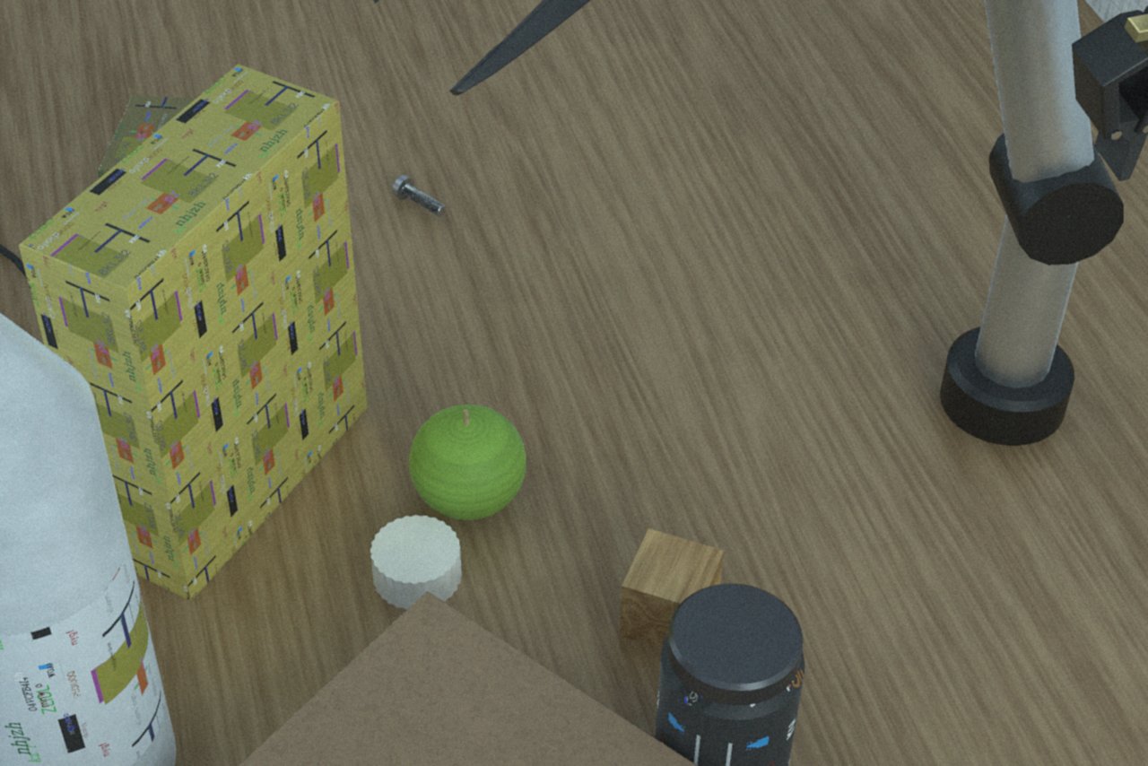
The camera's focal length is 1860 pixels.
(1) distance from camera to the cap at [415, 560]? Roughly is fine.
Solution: 95 centimeters
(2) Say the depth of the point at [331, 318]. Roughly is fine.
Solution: 98 centimeters
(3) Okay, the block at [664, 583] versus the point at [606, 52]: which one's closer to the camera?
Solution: the block at [664, 583]
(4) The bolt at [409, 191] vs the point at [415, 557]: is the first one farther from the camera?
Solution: yes
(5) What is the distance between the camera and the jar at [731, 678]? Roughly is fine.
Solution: 81 centimeters
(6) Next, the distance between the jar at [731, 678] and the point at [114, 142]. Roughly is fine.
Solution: 47 centimeters
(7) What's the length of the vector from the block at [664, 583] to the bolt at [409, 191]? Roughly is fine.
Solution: 38 centimeters
